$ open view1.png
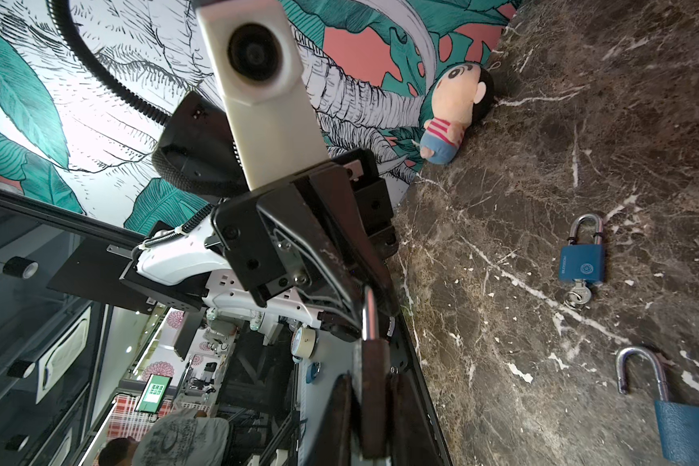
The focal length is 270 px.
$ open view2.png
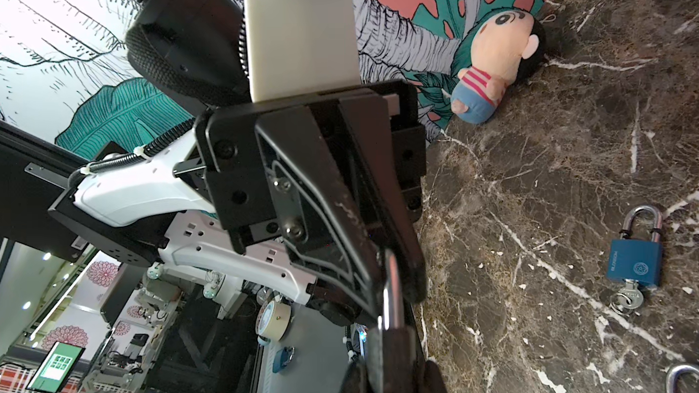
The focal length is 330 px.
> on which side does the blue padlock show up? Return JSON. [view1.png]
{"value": "right"}
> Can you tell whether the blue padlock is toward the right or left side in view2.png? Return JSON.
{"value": "right"}
